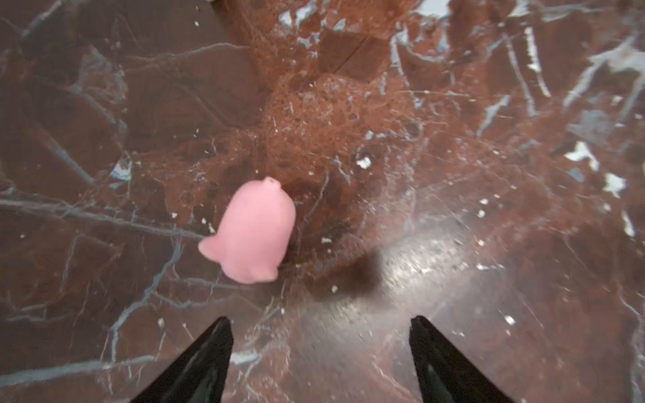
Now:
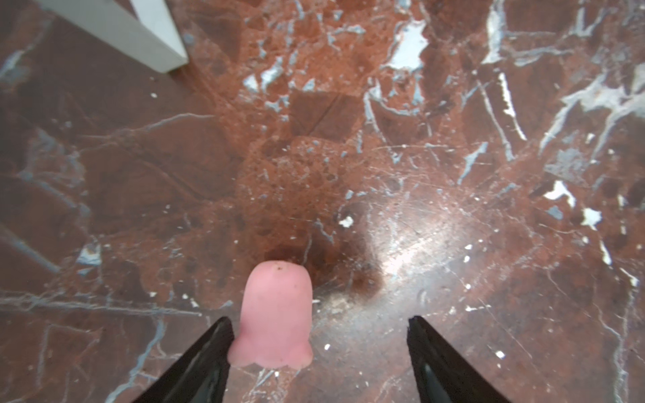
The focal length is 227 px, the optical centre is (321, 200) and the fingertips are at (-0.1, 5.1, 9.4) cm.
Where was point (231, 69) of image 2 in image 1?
[269, 4]
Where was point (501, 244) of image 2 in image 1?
[517, 202]
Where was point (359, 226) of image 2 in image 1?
[376, 169]
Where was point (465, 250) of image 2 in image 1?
[480, 204]
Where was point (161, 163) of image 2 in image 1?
[196, 88]
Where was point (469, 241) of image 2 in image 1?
[484, 195]
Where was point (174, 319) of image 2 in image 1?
[191, 242]
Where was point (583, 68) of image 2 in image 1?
[612, 28]
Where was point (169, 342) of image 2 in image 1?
[184, 265]
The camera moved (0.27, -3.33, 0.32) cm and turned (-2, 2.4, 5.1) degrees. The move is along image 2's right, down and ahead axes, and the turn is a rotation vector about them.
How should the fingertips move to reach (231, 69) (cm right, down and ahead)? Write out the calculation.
Match in image 1: (269, 4)
Lens distortion: small
Corrected for the turn = (269, 4) rotated by (2, -2.4, -5.1) degrees = (239, -7)
Parallax in y = -7 − 69 = -76 px
Pixels from centre = -7 − 200 = -207 px
Depth = (focal length × move down − pixels from centre × move ahead) / parallax = (227 × (-3.33) − (-207) × 0.32) / (-76) = (-755.91 − (-66.24)) / (-76) = -689.67 / (-76) = 9.1 cm
Right of the camera ≈ -3.6 cm
Down from the camera ≈ -4.9 cm
Offset = (right, down, depth) − fingertips = (-3.6, -4.9, 9.1) − (-0.1, 5.1, 9.4) = (-3.5, -10.0, -0.3) cm
Would closing now pinch that exact spot? no
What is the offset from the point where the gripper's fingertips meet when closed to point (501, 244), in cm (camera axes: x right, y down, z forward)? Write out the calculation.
Match in image 1: (517, 202)
Lens distortion: small
Corrected for the turn = (517, 202) rotated by (2, -2.4, -5.1) degrees = (500, 178)
Parallax in y = 178 − 244 = -66 px
Pixels from centre = 178 − 200 = -22 px
Depth = (focal length × move down − pixels from centre × move ahead) / parallax = (227 × (-3.33) − (-22) × 0.32) / (-66) = (-755.91 − (-7.04)) / (-66) = -748.87 / (-66) = 11.3 cm
Right of the camera = (x − centre x) × depth / focal length = (501 − 321) × 11.3 / 227 = 9.0 cm
Down from the camera = (y − centre y) × depth / focal length = (244 − 200) × 11.3 / 227 = 2.2 cm
Offset = (right, down, depth) − fingertips = (9.0, 2.2, 11.3) − (-0.1, 5.1, 9.4) = (9.1, -2.9, 1.9) cm
Would closing now pinch that exact spot? no
